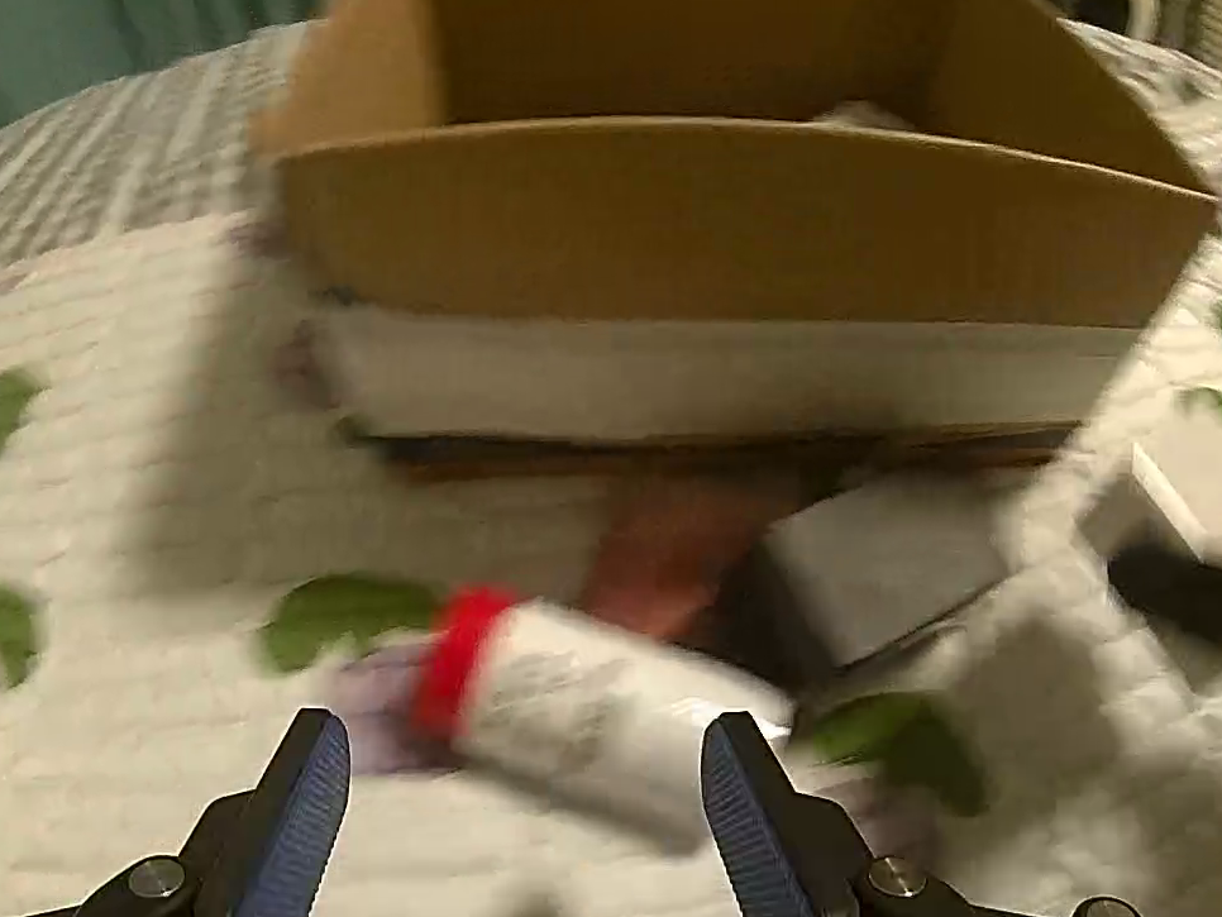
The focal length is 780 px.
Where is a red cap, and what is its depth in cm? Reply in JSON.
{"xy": [469, 614], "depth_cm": 17.0}
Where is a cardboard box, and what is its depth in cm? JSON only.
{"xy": [547, 191], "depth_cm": 13.2}
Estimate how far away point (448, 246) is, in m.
0.14
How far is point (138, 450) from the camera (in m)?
0.23
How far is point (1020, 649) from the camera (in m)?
0.18
